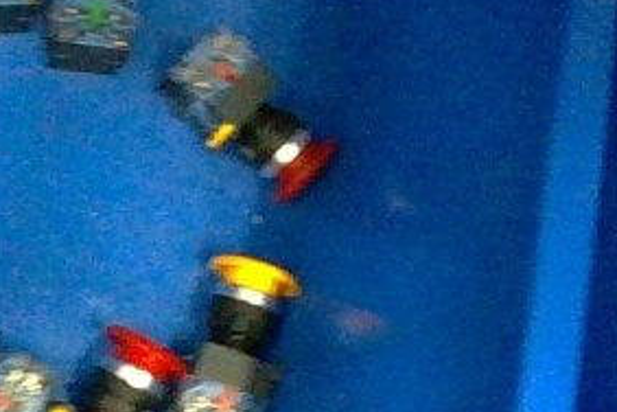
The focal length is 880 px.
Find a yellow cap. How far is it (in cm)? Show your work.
Pixel: (252, 275)
Edges: (210, 262), (301, 289)
Apparent size = √((301 − 210)² + (289 − 262)²) = 95 px
Real size ≈ 3.9 cm
Depth = focal length × real size ÷ apparent size = 880 × 3.9 ÷ 95 = 36.1 cm
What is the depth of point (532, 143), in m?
0.259
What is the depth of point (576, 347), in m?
0.232
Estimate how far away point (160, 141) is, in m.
0.380
